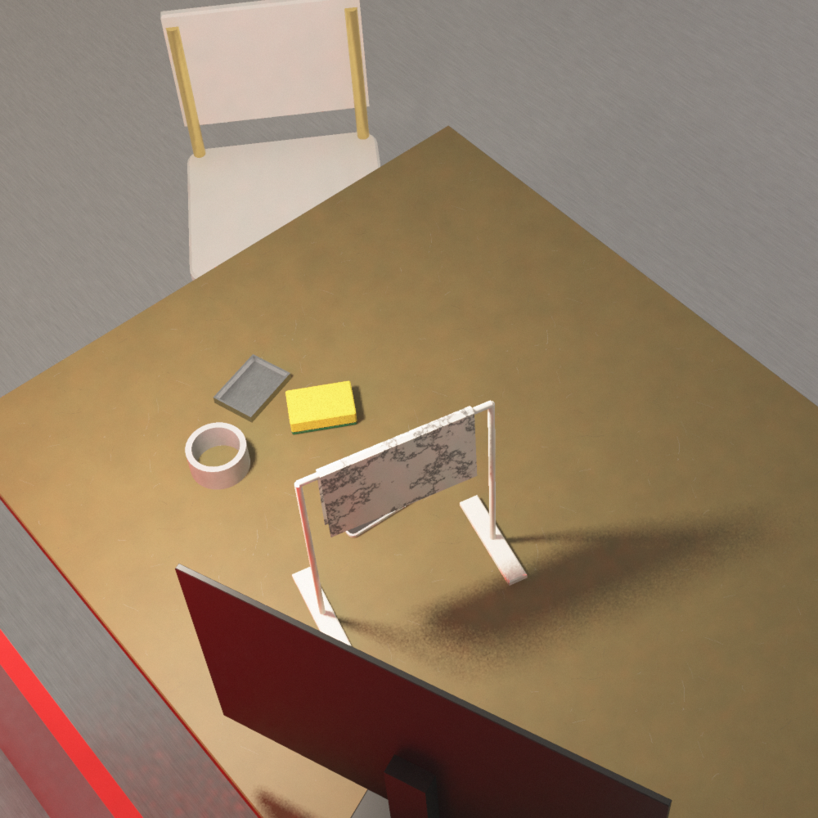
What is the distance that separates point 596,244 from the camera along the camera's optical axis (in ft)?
8.523

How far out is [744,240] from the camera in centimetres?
381.0

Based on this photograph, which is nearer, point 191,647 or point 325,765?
point 325,765

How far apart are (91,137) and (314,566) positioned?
2.456 m

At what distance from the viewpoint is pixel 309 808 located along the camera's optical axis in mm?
1994

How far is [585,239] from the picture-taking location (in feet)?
8.555

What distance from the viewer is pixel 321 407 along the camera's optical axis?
7.773 feet

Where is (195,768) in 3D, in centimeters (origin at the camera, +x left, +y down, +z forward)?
(43.1, 72.5, 300.2)

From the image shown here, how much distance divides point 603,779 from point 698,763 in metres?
0.555

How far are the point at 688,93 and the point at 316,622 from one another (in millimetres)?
2507

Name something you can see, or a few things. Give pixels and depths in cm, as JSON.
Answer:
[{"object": "tray", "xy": [252, 388], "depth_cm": 243.7}]

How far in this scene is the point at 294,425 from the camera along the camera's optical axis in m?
2.359

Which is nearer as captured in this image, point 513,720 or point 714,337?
point 513,720

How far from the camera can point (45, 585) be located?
3.285 meters

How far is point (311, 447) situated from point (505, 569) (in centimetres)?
38.3

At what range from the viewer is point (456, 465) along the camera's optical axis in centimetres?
202.1

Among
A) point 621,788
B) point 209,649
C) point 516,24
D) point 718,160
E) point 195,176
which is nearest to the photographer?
point 621,788

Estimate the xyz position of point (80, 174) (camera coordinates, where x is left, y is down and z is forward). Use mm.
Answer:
(901, -643, 4087)
